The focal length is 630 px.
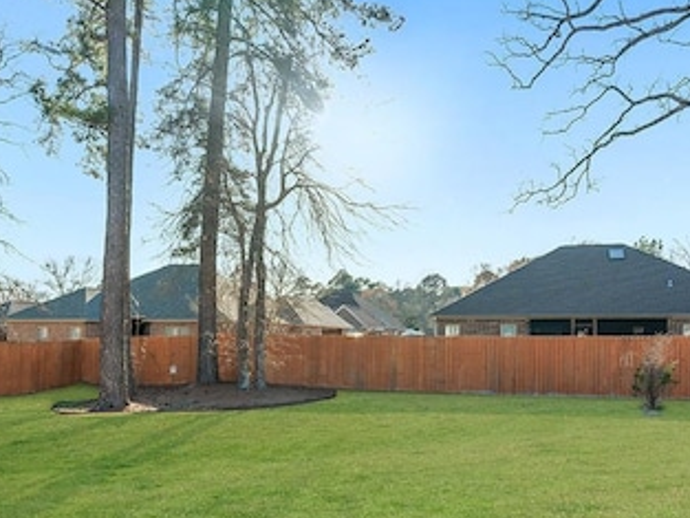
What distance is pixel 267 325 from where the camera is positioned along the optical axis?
55.9ft

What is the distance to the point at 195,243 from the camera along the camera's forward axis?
1690 cm

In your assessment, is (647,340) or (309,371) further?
(309,371)

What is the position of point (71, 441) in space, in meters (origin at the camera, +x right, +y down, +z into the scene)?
(-3.75, 2.57, 8.73)

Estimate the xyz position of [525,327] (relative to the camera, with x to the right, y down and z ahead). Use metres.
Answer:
(7.57, 2.92, 25.47)

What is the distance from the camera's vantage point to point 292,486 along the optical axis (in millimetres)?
5780

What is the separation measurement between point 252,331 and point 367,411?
547cm

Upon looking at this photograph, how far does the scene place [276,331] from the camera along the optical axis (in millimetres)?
17937

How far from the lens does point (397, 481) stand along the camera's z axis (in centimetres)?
584

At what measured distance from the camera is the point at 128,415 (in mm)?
12021

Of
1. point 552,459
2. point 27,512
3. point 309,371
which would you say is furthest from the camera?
point 309,371

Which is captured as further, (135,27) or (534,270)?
(534,270)

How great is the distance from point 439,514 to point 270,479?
214cm

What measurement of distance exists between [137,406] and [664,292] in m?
20.3

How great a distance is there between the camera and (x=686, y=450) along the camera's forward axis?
705 centimetres

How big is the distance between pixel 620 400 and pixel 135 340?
14201 mm

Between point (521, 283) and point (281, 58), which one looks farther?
point (521, 283)

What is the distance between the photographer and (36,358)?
18.2 metres

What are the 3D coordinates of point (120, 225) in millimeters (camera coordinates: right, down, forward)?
(-4622, -597, 13631)

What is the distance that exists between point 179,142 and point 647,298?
18305 millimetres

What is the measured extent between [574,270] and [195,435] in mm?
21017

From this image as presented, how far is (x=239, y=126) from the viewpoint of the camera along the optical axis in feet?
55.0

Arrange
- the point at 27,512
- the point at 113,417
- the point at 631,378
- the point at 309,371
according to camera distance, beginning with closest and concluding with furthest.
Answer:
1. the point at 27,512
2. the point at 113,417
3. the point at 631,378
4. the point at 309,371
